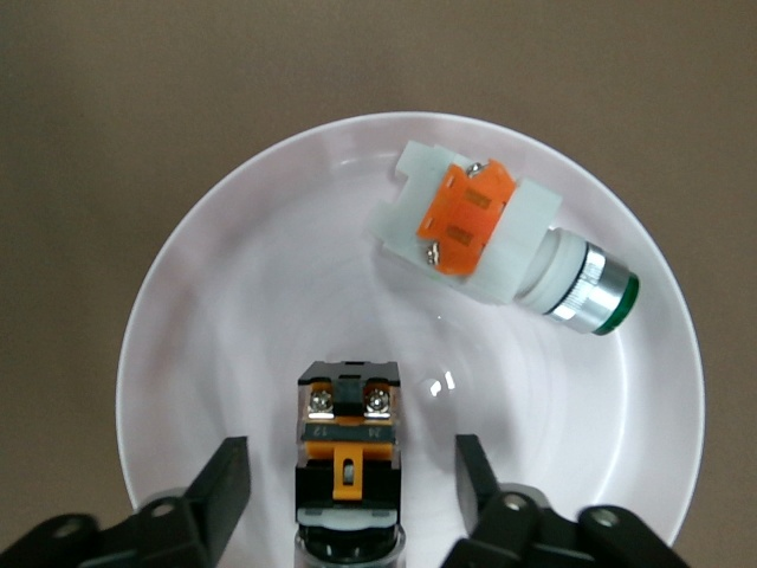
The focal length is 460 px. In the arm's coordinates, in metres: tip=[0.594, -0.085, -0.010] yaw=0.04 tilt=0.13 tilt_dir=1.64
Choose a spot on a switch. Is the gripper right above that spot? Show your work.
Switch: at (349, 445)
Spot straight below the gripper: (351, 452)
Offset right in the image ≈ 0.002 m
Offset up in the image ≈ 0.015 m
Image right, in the arm's axes = (cos(yaw), sin(yaw)) = (cos(0.04), sin(0.04)) = (0.999, 0.040)
Image up, in the arm's axes = (-sin(yaw), cos(yaw)) = (-0.040, 0.999)
Move = offset right × image right + offset up × image up = 0.002 × (0.999, 0.040) + 0.015 × (-0.040, 0.999) = (0.001, 0.015) m
Target = tip + move = (0.594, -0.085) + (0.001, 0.015) = (0.595, -0.070) m
Length of the move = √(0.001² + 0.015²) = 0.015 m
Lined up (within 0.02 m)? 0.015 < 0.02, so yes
